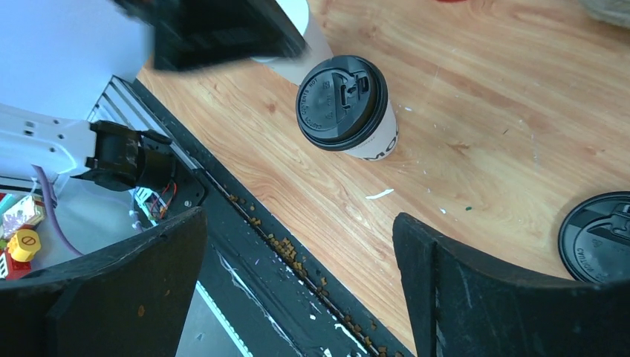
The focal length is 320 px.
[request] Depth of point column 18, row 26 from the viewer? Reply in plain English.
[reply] Relative to the camera, point column 18, row 26 sits at a depth of 0.54 m.
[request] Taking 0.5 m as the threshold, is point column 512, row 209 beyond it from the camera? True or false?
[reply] false
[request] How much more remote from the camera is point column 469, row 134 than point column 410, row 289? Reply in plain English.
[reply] Compared with point column 410, row 289, point column 469, row 134 is farther from the lens by 0.23 m.
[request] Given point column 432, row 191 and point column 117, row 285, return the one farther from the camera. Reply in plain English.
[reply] Between point column 117, row 285 and point column 432, row 191, the one that lies farther from the camera is point column 432, row 191.
